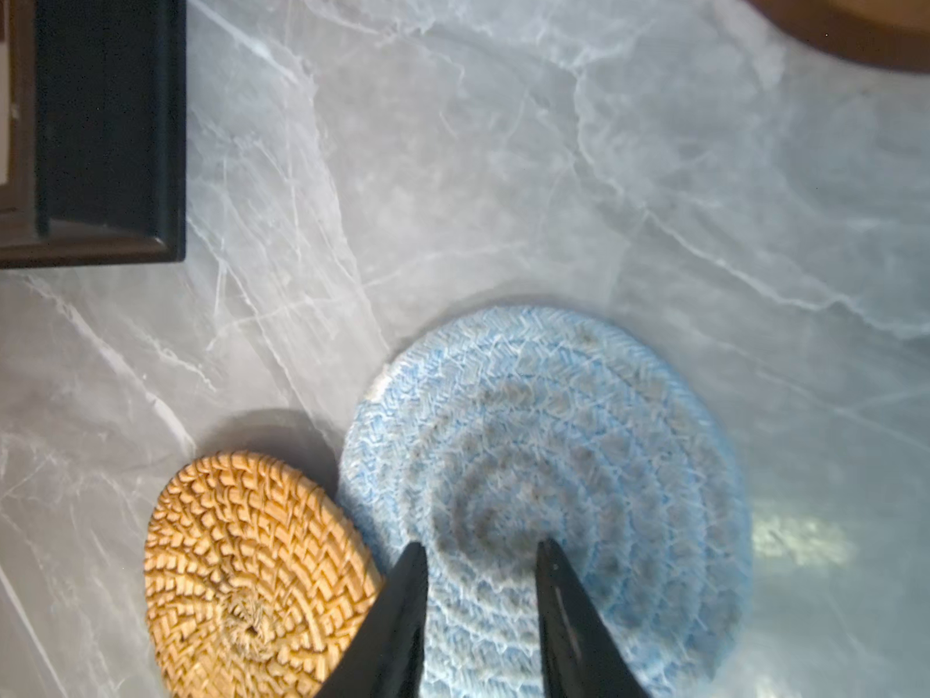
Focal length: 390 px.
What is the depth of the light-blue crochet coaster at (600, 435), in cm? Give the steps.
Physical size ≈ 10.5 cm
Edge pixels: (340, 501), (745, 501)
Size in pixels = 745 − 340 = 405 px
Distance = focal length × physical size ÷ size in pixels = 390 × 10.5 ÷ 405 = 10.1 cm
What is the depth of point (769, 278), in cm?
8.5
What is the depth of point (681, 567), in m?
0.09
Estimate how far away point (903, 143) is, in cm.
7.8
